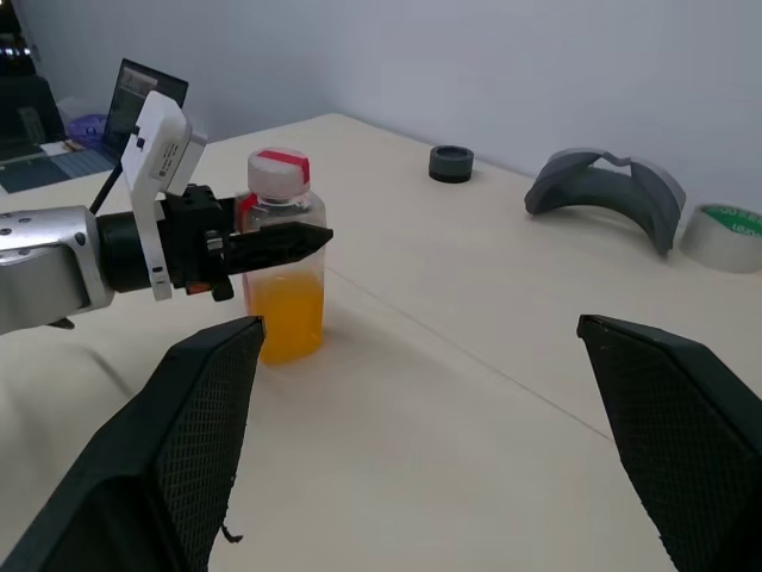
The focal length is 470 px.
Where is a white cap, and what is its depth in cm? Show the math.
Location: (279, 172)
Opposite edges: (248, 173), (308, 173)
Apparent size = 308 - 248 = 60 px
Real size ≈ 4.0 cm
Distance from the camera = focal length × real size / apparent size = 470 × 4.0 / 60 = 31.3 cm
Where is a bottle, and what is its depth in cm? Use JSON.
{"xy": [283, 294], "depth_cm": 34.9}
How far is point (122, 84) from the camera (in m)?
1.02
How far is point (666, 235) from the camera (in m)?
0.51
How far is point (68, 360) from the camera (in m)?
0.36
